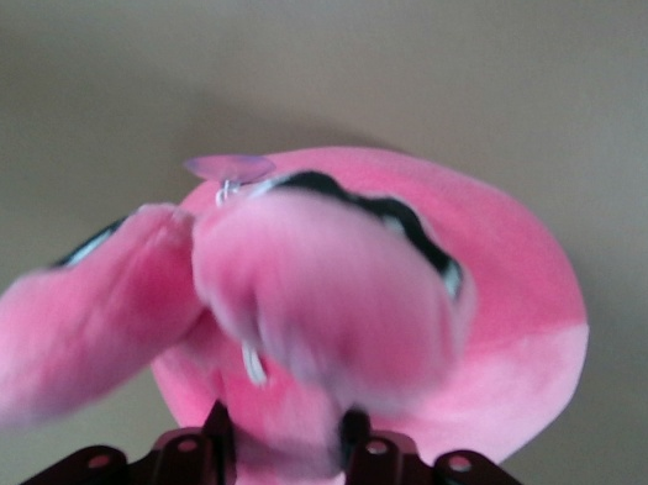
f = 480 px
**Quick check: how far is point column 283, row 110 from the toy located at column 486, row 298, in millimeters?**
Approximately 136mm.

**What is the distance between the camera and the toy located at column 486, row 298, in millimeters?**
Approximately 205mm.

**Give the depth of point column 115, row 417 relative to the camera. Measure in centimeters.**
Depth: 33.3cm.

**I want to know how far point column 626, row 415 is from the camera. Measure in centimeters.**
The depth is 26.7cm.

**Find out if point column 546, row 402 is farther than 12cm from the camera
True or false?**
True.

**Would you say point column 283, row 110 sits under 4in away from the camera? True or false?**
False.

